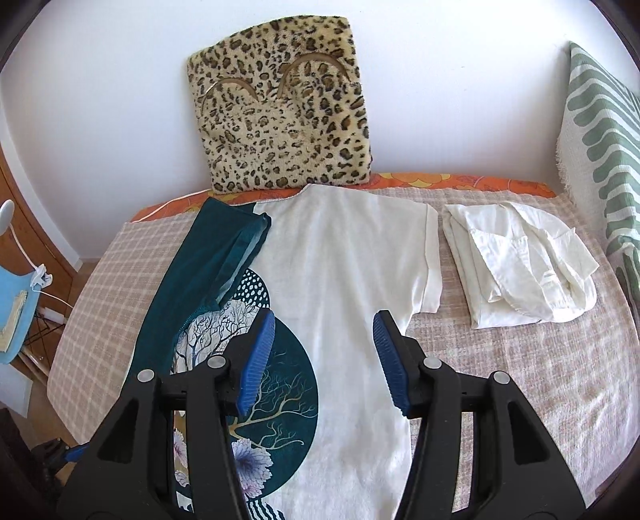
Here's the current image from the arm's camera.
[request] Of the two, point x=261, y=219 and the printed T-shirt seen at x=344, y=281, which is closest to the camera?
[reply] the printed T-shirt seen at x=344, y=281
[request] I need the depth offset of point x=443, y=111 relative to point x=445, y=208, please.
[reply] roughly 0.083 meters
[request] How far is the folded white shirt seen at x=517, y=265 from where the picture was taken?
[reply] roughly 0.229 meters
